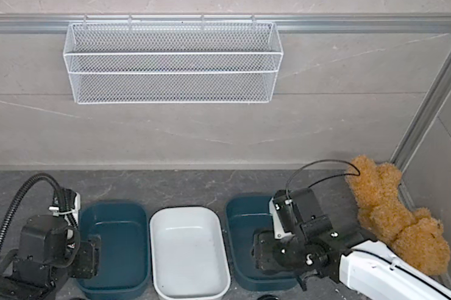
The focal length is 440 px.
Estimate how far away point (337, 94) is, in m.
1.088
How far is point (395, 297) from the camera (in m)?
0.536
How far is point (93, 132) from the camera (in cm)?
118.2
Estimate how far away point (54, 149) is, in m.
1.224
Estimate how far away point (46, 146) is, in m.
1.224
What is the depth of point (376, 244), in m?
0.605
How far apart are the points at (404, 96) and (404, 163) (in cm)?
22.0
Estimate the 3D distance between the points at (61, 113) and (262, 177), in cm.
56.2
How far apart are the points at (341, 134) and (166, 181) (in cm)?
48.8
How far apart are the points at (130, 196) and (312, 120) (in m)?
0.511
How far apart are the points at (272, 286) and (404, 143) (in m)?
0.576
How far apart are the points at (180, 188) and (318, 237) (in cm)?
59.6
